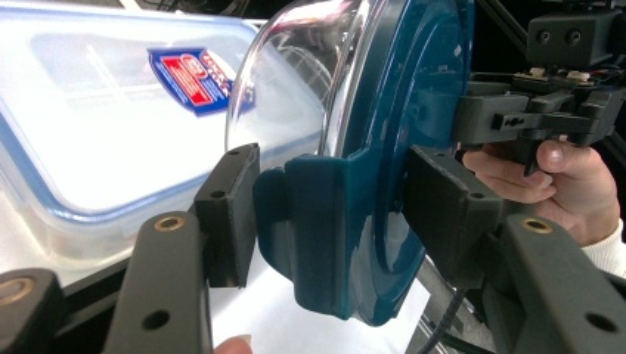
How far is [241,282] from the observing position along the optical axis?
86mm

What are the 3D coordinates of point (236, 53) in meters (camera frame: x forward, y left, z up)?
(0.233, 0.056, 0.090)

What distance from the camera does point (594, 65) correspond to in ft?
0.67

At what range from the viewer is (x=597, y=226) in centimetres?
25.7

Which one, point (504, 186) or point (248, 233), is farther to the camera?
point (504, 186)

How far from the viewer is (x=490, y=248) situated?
0.258ft

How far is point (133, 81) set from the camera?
16.6 cm

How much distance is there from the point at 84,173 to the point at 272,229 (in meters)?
0.08

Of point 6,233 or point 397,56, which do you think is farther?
point 6,233

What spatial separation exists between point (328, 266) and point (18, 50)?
0.534 ft

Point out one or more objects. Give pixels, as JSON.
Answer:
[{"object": "clear box", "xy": [90, 133]}]

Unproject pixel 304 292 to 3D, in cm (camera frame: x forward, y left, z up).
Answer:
(11.0, 0.3, -4.0)

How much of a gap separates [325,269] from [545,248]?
2.28 inches

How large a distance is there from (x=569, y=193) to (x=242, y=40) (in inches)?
10.44

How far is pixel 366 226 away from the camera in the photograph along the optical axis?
10.8 centimetres

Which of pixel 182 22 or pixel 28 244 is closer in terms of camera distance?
pixel 182 22

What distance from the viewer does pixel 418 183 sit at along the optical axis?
0.357 feet

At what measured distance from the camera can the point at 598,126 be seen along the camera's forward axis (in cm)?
17.2
